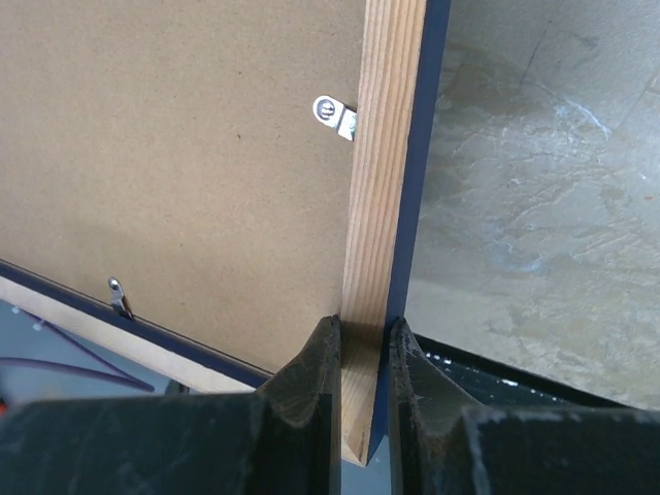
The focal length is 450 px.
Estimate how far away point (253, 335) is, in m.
0.173
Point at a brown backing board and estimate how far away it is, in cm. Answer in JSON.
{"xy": [138, 164], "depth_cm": 17.0}
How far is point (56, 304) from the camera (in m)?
0.209
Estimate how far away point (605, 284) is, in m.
0.229
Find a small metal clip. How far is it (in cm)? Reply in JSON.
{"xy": [118, 294], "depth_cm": 20.1}
